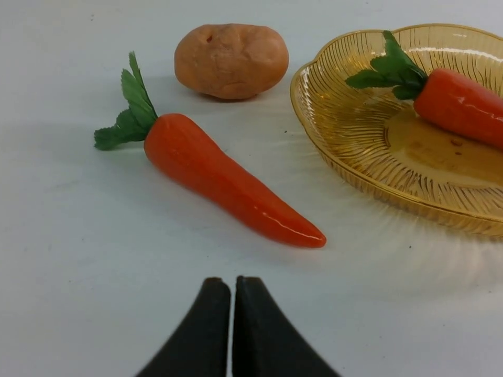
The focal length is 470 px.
<question>how far away is the carrot at <456, 103> from the camera in this shot
1: 9.0 inches
2: 6.0 inches
3: 13.3 inches
4: 19.8 inches</question>
<answer>3</answer>
<question>Would you mind estimating how wide the potato at <230, 55> is?
1: 2.3 inches
2: 1.2 inches</question>
<answer>1</answer>
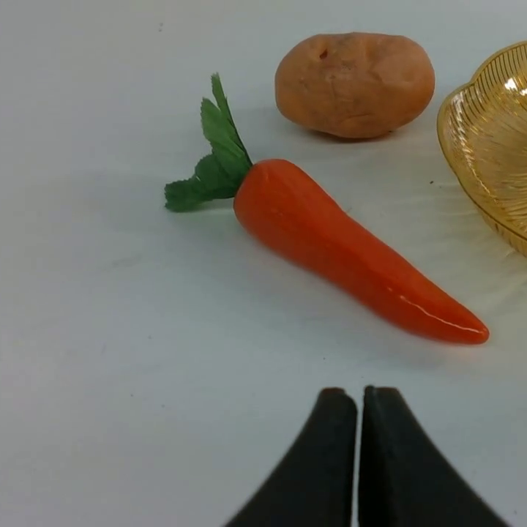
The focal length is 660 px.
<question>how far away is the potato at <356, 77> from the camera in this shot
1: 14.3 inches
2: 34.8 inches
3: 22.3 inches
4: 9.2 inches</question>
<answer>1</answer>
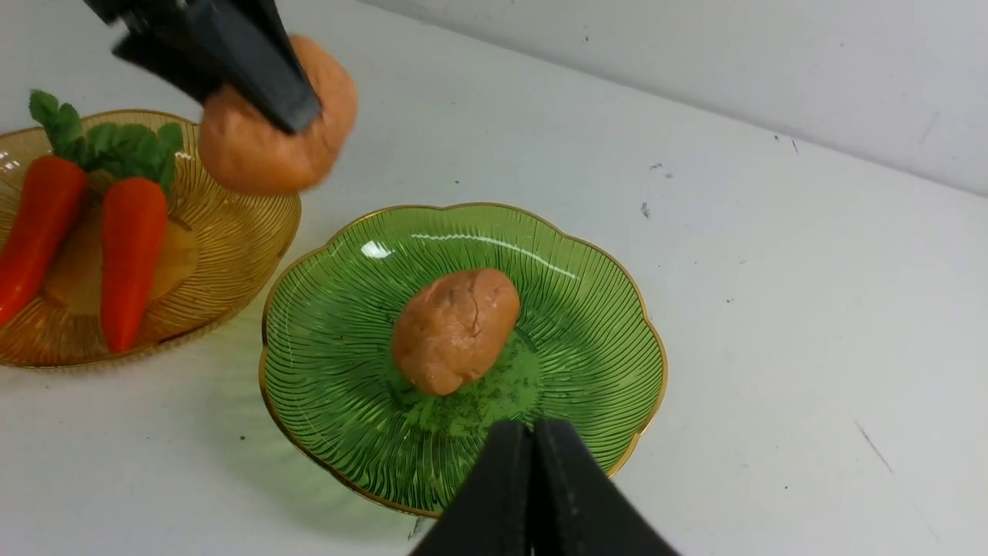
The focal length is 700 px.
<question>how far away is the green plate at <392, 437> from the camera in this shot
1: 10.1 inches
2: 16.6 inches</question>
<answer>2</answer>
